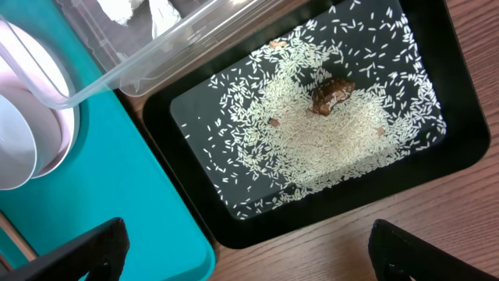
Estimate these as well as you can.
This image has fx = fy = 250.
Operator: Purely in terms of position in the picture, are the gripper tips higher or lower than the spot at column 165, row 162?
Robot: Lower.
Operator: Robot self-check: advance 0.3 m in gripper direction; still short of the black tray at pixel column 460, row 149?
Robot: No.
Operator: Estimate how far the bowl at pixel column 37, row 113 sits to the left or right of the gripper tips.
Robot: Left 0.227 m.
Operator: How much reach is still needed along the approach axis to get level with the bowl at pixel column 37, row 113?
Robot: Around 0.182 m.
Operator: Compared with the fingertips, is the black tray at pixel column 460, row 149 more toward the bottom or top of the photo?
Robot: Top.
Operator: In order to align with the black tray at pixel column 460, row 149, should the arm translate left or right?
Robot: Right.
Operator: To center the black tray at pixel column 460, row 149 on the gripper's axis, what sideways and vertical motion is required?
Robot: Right 0.199 m and down 0.035 m.
